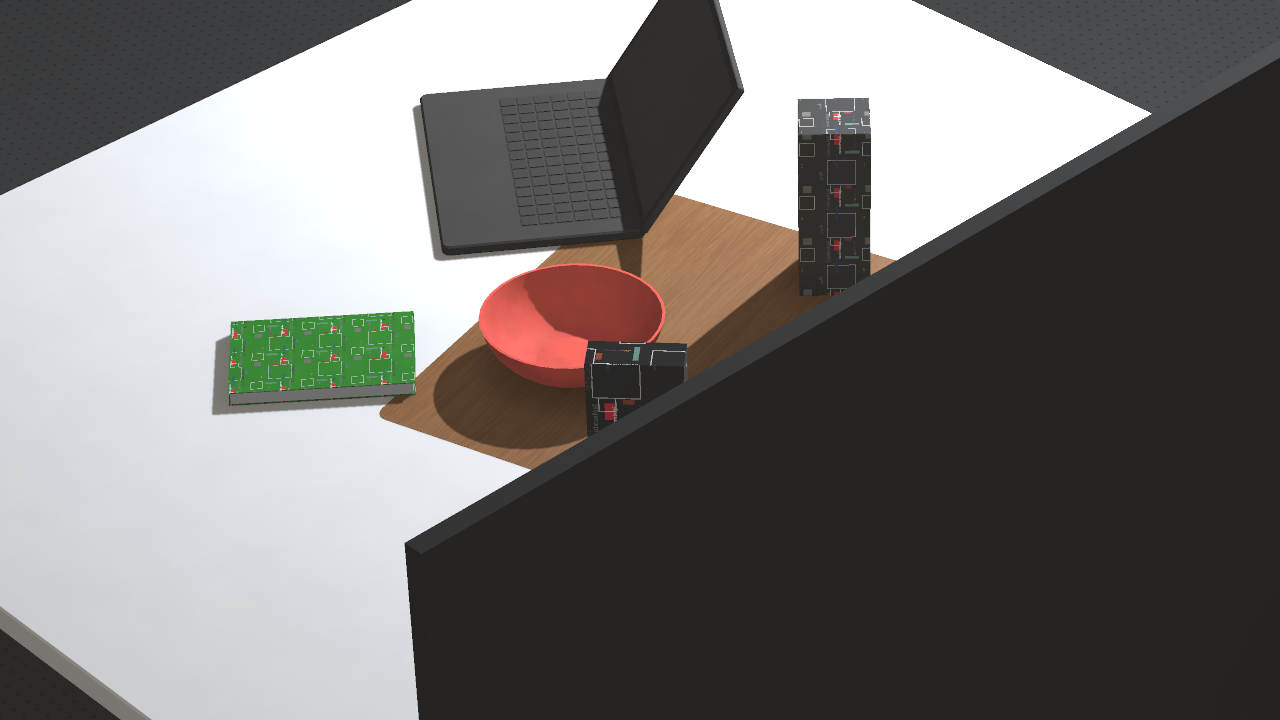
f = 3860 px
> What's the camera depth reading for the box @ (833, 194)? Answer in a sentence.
Its depth is about 12.9 feet.
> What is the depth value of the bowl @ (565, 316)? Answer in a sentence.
The bowl @ (565, 316) sits about 13.0 feet away.
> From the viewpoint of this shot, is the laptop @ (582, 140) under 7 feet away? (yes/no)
no
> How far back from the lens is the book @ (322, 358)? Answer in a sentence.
That's 12.8 feet.
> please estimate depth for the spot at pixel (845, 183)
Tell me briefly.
Depth: 12.8 feet.
